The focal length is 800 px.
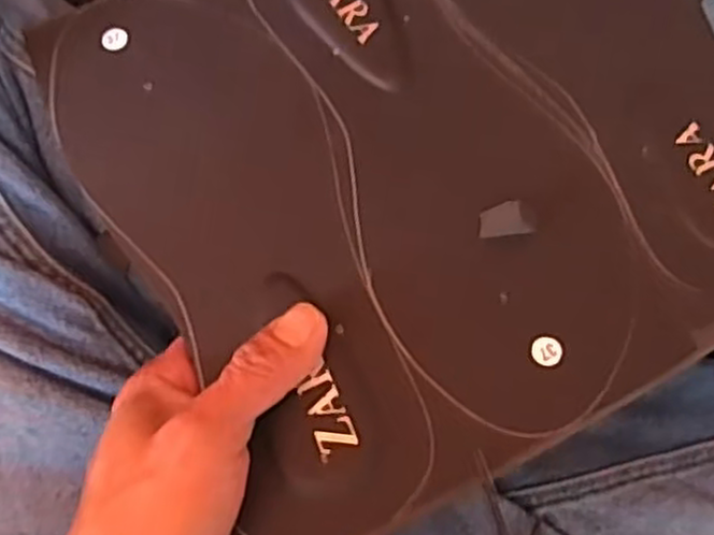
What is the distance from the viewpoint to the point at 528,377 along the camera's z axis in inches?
10.83

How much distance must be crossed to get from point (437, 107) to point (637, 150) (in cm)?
8.3

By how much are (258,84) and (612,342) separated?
177mm

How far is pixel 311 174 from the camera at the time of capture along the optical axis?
31.7 cm

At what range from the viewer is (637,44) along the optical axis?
0.334 meters

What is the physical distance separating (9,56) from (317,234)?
0.160 meters

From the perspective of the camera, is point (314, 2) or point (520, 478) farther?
point (520, 478)

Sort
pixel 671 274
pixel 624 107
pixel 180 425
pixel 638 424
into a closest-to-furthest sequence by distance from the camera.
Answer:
pixel 180 425
pixel 671 274
pixel 624 107
pixel 638 424

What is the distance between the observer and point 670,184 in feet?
0.986

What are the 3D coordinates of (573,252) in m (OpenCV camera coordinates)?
(0.081, -0.006, 0.293)

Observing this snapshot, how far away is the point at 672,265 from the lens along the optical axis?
0.287 m

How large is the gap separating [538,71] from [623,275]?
0.098m

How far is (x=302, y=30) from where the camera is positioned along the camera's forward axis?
34.2cm

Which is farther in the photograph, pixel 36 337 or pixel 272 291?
pixel 36 337

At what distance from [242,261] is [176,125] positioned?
0.230ft

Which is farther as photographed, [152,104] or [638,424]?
[638,424]

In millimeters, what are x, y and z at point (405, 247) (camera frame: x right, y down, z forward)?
(19, -8, 303)

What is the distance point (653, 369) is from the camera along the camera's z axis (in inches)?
10.69

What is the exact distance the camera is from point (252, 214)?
30.9cm

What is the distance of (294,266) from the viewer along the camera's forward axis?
0.983ft

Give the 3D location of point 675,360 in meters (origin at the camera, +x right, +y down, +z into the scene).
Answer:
(0.111, 0.032, 0.272)

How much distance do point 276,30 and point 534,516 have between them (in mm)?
250

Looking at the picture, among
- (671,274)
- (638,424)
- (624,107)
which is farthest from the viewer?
(638,424)
